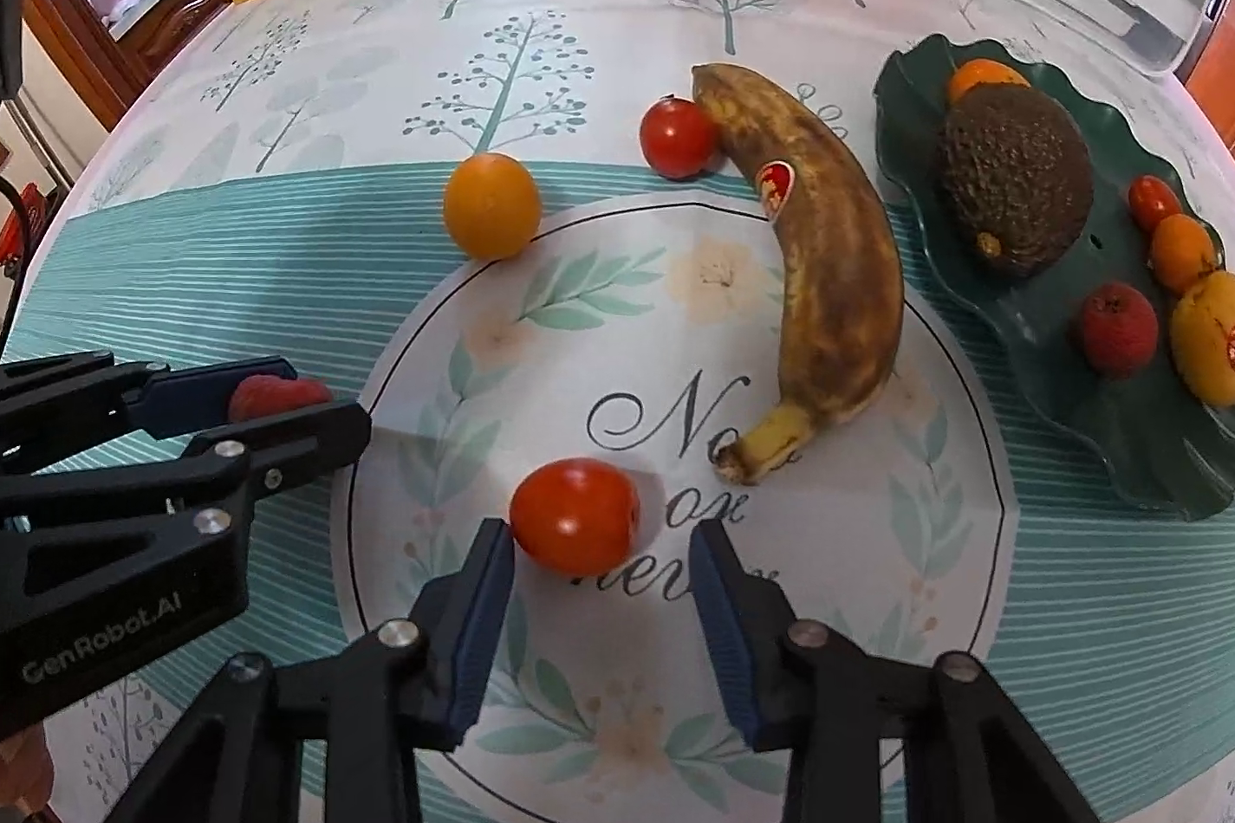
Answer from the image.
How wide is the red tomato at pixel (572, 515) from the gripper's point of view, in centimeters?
Approximately 3.0 cm

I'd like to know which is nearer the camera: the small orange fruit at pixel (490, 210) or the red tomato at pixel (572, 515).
The red tomato

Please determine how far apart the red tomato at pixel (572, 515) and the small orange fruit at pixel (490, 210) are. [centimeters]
Approximately 9.1 cm

